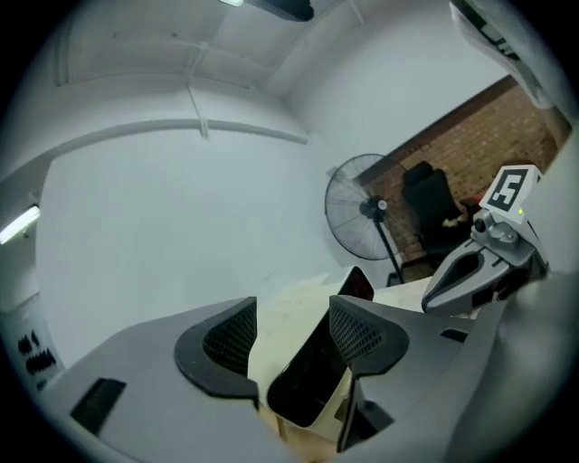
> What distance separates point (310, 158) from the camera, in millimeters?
Its depth is about 1452 millimeters.
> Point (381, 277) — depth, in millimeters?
The camera is 1384 millimeters from point (381, 277).
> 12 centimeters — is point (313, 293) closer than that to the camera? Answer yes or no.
no
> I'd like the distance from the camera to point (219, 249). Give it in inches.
Its depth is about 21.2 inches.
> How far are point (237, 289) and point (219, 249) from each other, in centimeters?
They're about 18.7 centimeters apart.
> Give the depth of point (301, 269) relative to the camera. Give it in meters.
I'd say 0.758 meters.
